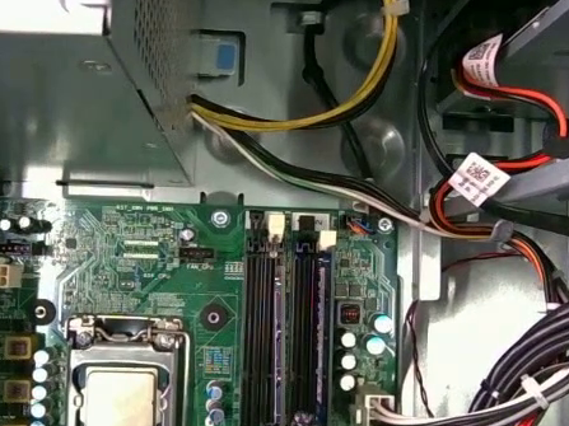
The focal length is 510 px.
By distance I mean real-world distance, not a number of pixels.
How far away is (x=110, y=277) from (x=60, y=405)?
0.190 feet

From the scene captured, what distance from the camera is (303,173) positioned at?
0.224m

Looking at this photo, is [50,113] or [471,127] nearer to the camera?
[50,113]

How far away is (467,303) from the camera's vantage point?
0.242 m

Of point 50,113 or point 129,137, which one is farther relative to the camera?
point 129,137

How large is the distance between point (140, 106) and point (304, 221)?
0.345ft

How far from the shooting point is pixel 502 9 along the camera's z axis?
18.2 cm

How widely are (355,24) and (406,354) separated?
6.20 inches

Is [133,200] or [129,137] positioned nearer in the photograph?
[129,137]

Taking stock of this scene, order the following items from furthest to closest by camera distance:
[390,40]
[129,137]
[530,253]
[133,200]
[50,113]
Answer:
[133,200] > [530,253] > [390,40] > [129,137] > [50,113]

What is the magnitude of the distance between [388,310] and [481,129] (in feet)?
0.315

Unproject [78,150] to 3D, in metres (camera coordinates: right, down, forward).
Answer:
(-0.068, -0.021, 0.164)

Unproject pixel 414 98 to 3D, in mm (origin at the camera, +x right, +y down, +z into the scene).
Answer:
(61, -54, 247)

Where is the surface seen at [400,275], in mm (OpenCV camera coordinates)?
(53, 29, 233)

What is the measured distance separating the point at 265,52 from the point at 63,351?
164mm

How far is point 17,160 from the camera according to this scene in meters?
0.183

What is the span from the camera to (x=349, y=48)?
0.248 meters

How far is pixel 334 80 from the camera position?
0.246 meters

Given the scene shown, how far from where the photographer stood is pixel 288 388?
0.210 meters

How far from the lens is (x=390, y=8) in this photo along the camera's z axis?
17.0 cm

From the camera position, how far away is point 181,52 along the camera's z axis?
0.177 meters

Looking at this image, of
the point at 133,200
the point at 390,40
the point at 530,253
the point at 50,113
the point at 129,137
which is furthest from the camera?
the point at 133,200

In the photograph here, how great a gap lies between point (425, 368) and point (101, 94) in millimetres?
191
